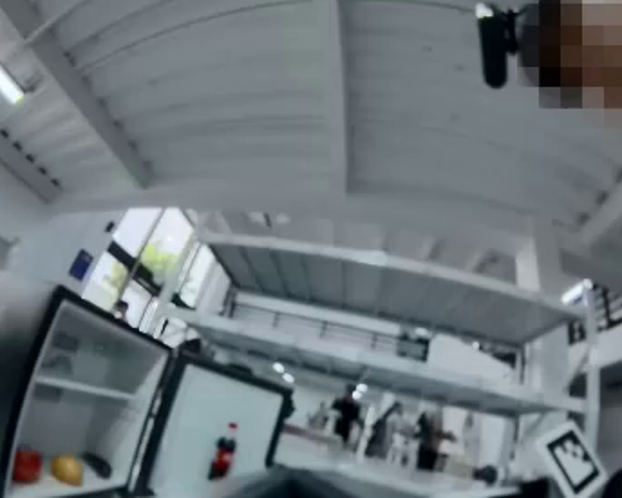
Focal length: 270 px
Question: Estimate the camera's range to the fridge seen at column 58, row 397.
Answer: around 0.49 m

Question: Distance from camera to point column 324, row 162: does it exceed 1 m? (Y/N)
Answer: Y

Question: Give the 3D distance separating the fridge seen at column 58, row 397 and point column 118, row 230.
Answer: around 4.71 m

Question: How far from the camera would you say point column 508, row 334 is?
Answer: around 1.35 m

